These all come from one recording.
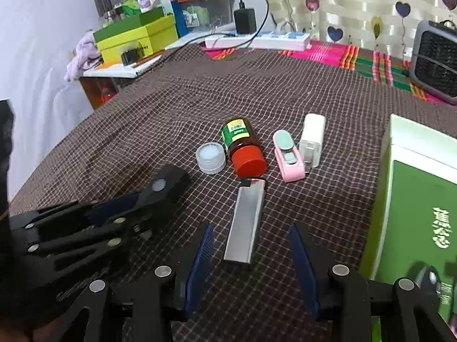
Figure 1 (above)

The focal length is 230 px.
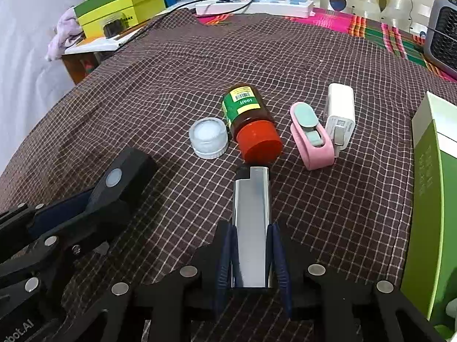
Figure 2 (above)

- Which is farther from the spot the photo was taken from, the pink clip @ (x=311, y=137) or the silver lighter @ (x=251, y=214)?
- The pink clip
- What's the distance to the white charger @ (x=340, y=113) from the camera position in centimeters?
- 13.6 cm
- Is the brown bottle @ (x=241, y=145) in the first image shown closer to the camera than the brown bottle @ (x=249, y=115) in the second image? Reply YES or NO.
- NO
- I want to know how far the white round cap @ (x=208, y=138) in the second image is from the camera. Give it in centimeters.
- 15.1 cm
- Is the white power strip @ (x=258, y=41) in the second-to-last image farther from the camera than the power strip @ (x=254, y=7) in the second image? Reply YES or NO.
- YES
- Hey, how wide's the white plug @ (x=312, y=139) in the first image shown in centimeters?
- 2.0 cm
